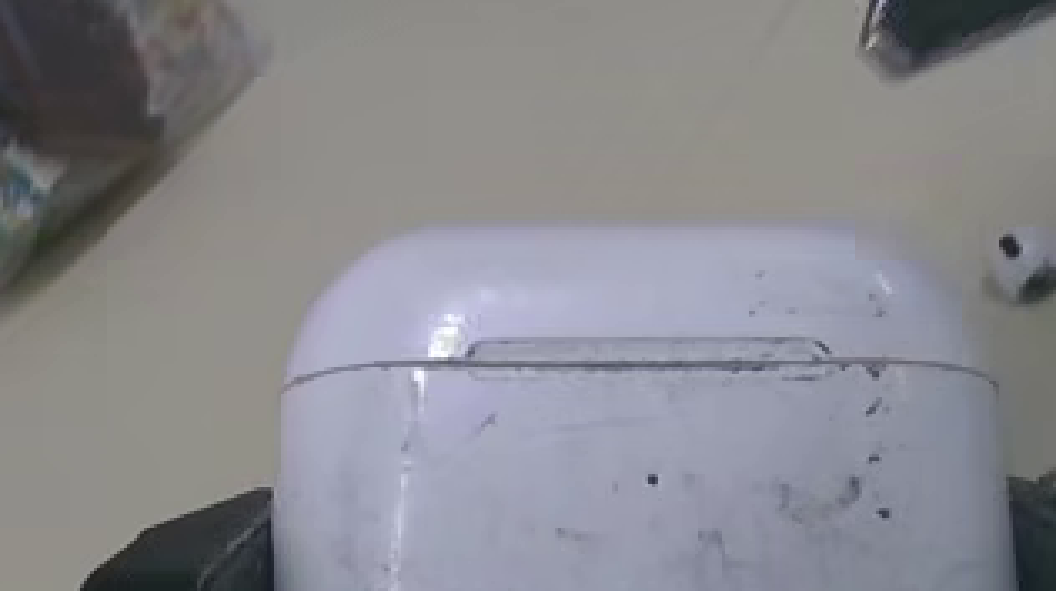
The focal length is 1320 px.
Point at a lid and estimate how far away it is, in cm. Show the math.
Position in the image: (472, 295)
Opposite edges: (315, 304), (953, 298)
Size in the image = sqrt((953 - 315)**2 + (304 - 298)**2) = 638 px
Real size ~ 4.5 cm
Distance from the camera = focal length * real size / size in the image = 1320 * 4.5 / 638 = 9.3 cm
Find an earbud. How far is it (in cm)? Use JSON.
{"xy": [1027, 262], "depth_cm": 29.0}
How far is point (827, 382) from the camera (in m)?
0.09
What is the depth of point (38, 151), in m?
0.47
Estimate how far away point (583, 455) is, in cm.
8.5
